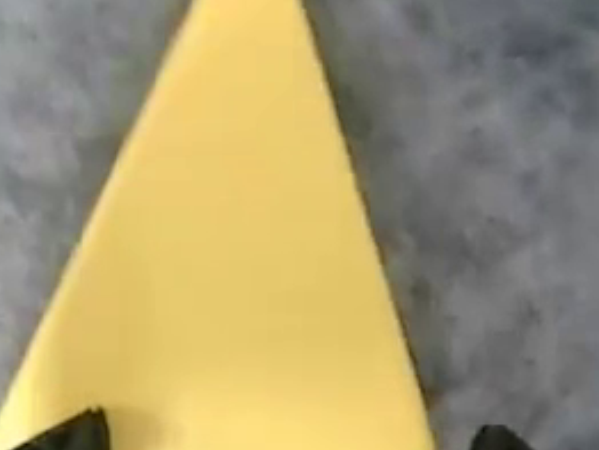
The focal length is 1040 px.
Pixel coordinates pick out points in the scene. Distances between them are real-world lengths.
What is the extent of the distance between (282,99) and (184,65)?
0.01 meters

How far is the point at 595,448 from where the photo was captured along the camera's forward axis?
0.13 m

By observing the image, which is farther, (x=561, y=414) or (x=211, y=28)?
(x=561, y=414)

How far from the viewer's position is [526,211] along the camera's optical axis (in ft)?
0.40

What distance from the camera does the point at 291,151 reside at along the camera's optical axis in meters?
0.12

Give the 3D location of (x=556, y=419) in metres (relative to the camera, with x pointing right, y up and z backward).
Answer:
(0.031, -0.024, -0.131)

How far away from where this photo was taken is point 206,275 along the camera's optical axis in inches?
4.61

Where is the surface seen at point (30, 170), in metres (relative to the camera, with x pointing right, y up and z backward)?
(-0.031, 0.006, -0.117)

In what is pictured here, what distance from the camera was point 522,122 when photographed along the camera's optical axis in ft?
0.39

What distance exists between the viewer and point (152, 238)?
11.7cm

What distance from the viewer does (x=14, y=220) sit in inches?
4.67

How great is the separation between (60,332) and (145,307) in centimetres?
1.2

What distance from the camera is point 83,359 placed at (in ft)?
0.40

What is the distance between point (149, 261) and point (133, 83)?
0.02 meters
